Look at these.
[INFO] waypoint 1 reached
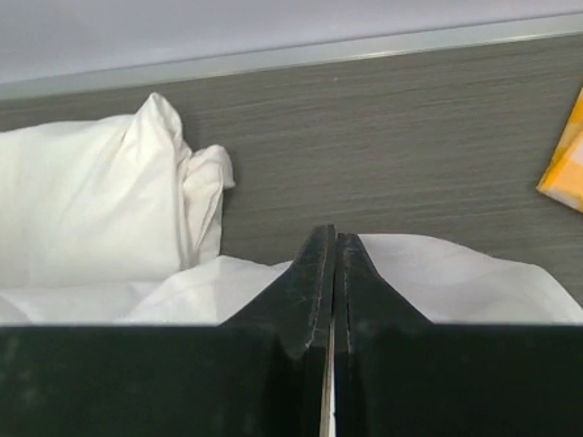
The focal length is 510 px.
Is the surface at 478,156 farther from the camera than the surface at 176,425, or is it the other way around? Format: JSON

{"estimate": "surface at 478,156"}

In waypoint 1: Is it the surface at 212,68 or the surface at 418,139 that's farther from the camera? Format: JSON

{"estimate": "surface at 212,68"}

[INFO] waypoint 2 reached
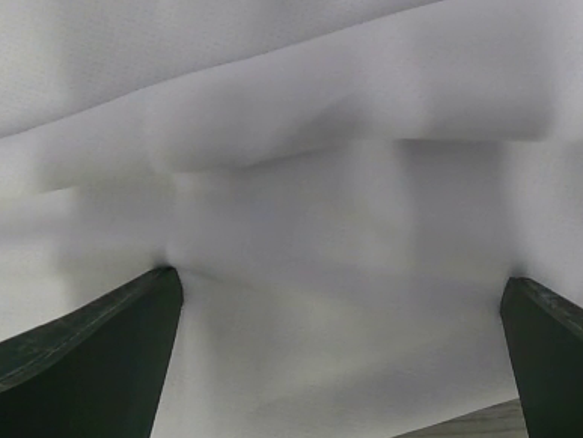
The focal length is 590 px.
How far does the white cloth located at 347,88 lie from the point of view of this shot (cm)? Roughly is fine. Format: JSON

{"estimate_cm": 14}

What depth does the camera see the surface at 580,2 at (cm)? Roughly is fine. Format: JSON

{"estimate_cm": 13}

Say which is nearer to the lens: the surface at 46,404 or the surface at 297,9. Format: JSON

{"estimate": "surface at 46,404"}

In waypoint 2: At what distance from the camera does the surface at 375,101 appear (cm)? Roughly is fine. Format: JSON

{"estimate_cm": 14}

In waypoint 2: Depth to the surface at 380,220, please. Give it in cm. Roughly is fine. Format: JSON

{"estimate_cm": 14}

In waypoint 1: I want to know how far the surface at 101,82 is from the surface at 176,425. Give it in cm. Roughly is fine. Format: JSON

{"estimate_cm": 58}

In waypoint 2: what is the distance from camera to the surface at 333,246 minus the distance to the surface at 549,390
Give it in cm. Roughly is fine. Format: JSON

{"estimate_cm": 4}

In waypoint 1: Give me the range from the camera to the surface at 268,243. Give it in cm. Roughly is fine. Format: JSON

{"estimate_cm": 44}

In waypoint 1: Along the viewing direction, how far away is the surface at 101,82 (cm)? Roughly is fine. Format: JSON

{"estimate_cm": 56}

